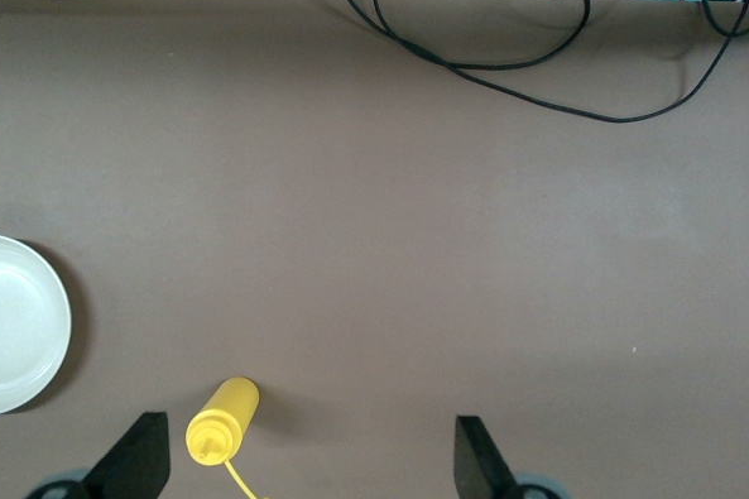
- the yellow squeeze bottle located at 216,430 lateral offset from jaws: 9.9 cm to the left
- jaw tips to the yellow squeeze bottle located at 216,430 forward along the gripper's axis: 23.7 cm
